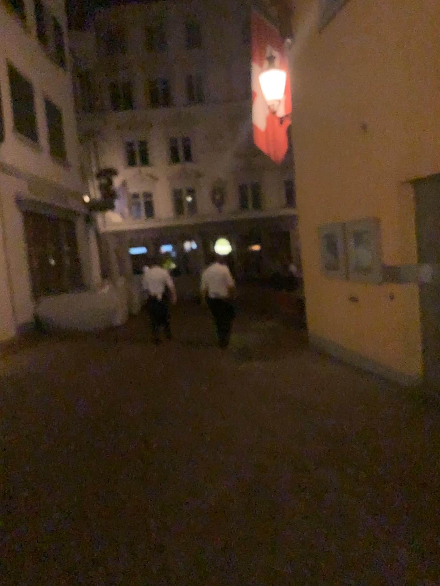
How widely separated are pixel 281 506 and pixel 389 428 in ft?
4.88

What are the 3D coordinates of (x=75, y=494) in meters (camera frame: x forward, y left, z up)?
(3.33, 0.96, -1.39)

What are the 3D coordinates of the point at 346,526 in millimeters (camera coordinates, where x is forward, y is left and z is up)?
(2695, -688, -1301)

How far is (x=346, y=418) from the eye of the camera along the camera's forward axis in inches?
173

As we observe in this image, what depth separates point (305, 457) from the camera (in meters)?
3.64

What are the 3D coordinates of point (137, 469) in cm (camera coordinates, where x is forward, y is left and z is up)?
(365, 60, -134)

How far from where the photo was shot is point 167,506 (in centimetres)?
308

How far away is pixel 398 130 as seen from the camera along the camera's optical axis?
4602 millimetres

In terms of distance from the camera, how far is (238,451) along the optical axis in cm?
387

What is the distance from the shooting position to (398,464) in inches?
133

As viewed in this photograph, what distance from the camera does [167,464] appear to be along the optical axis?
12.1 feet

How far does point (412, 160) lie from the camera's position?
176 inches

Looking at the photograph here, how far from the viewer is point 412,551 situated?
96.3 inches

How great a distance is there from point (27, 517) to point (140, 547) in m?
0.88
